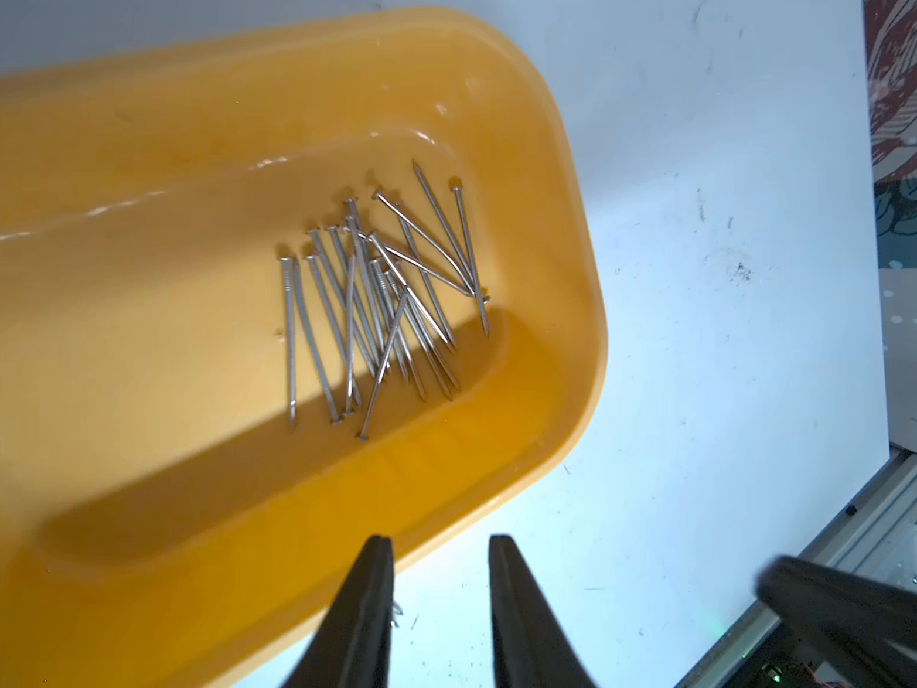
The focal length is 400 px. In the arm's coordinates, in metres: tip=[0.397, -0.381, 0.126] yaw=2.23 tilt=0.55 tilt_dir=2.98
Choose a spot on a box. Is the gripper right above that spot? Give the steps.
Box: at (578, 290)
Going straight down, the gripper lands at: (356, 415)
Gap right in the image ~ 0.083 m
Gap up in the image ~ 0.058 m
Image right, in the arm's axes = (cos(yaw), sin(yaw)) = (cos(2.23), sin(2.23)) = (-0.612, 0.790)
Image up, in the arm's axes = (-sin(yaw), cos(yaw)) = (-0.790, -0.612)
Move = gap right * image right + gap up * image up = 0.083 * (-0.612, 0.790) + 0.058 * (-0.790, -0.612) = (-0.097, 0.030) m
New position = tip + move = (0.397, -0.381) + (-0.097, 0.030) = (0.300, -0.351) m
Distance to move = sqrt((-0.097)**2 + 0.030**2) = 0.102 m
Lined up (within 0.02 m)? 0.102 >= 0.02, so no
